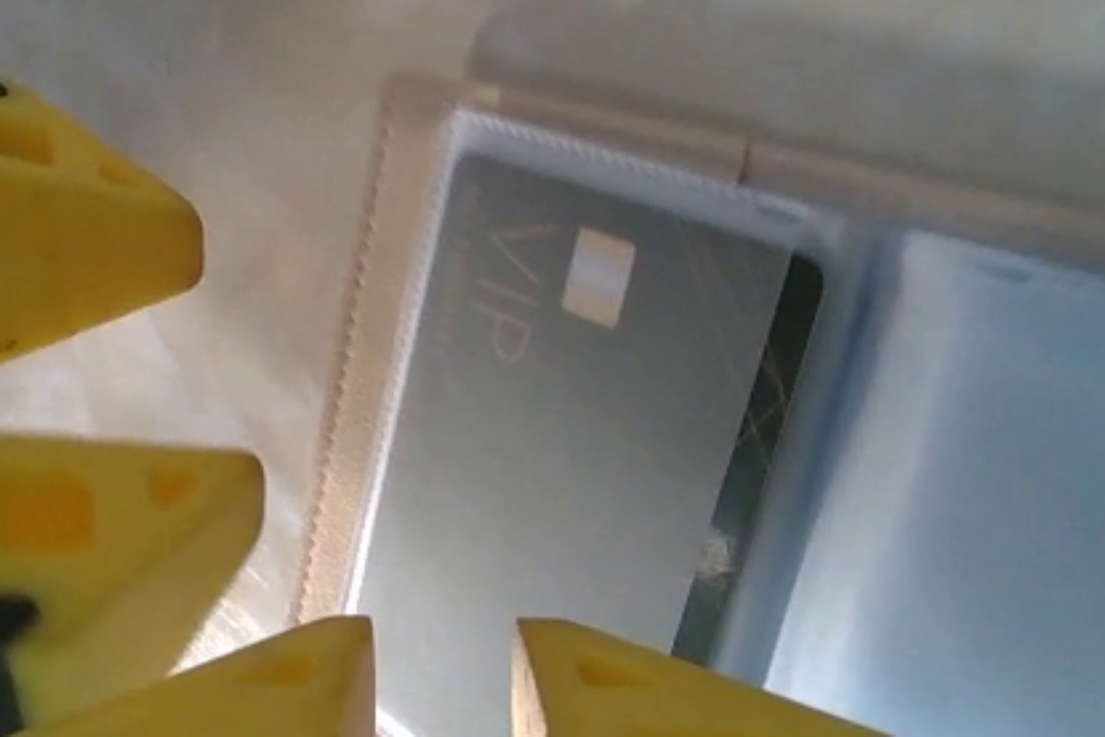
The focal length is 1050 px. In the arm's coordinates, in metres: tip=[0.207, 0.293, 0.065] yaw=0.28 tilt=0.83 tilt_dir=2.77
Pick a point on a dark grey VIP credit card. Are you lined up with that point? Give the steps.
Dark grey VIP credit card: at (600, 424)
Going straight down, the gripper lands at: (692, 564)
Error right in the image ≈ -0.013 m
Error up in the image ≈ 0.016 m
Image right, in the arm's axes = (cos(yaw), sin(yaw)) = (cos(0.28), sin(0.28)) = (0.961, 0.276)
Image up, in the arm's axes = (-sin(yaw), cos(yaw)) = (-0.276, 0.961)
Move = error right × image right + error up × image up = -0.013 × (0.961, 0.276) + 0.016 × (-0.276, 0.961) = (-0.017, 0.012) m
Target = tip + move = (0.207, 0.293) + (-0.017, 0.012) = (0.190, 0.305) m
Length of the move = √((-0.017)² + 0.012²) = 0.021 m
Lined up (within 0.02 m)? 0.021 ≥ 0.02, so no
